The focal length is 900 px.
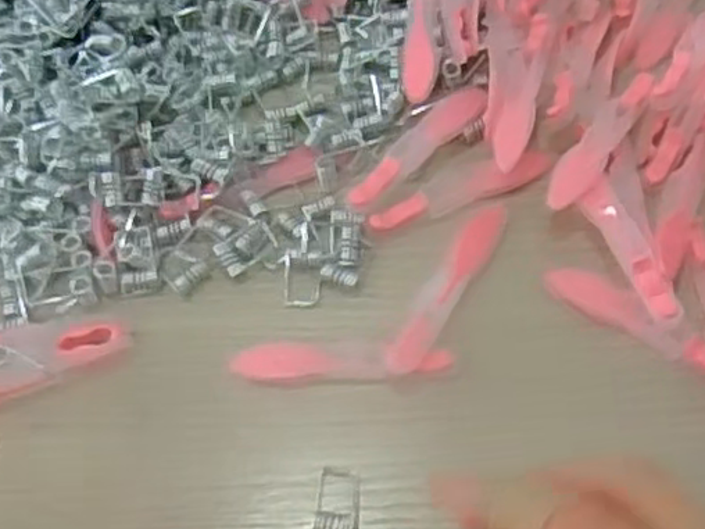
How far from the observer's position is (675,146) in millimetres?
353

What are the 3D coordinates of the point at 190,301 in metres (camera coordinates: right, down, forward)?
(-0.060, 0.014, 0.341)

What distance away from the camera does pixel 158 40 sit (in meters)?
0.392

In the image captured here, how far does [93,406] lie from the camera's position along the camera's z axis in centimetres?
32.1

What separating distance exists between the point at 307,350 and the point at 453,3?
0.159 meters

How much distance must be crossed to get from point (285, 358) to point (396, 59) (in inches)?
5.43

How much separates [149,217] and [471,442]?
14.9cm

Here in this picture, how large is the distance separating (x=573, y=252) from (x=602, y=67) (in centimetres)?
8.6

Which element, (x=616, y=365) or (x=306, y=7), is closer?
(x=616, y=365)

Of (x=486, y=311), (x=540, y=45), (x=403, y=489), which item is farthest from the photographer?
(x=540, y=45)

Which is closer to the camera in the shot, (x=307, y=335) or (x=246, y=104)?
(x=307, y=335)

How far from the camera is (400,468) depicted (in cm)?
30.1

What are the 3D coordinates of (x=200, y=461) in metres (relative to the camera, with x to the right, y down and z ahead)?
(-0.052, 0.067, 0.312)

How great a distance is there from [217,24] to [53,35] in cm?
6.9

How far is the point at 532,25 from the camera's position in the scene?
378mm

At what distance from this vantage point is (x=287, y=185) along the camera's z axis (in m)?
0.364

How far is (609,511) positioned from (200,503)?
0.151 m

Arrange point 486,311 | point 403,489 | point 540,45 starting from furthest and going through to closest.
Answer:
1. point 540,45
2. point 486,311
3. point 403,489

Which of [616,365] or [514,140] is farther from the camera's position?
[514,140]

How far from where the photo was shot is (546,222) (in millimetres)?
349

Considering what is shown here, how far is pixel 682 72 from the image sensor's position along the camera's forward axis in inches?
14.01

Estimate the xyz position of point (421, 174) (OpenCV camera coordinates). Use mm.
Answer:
(28, -37, 365)

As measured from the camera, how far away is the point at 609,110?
0.348m
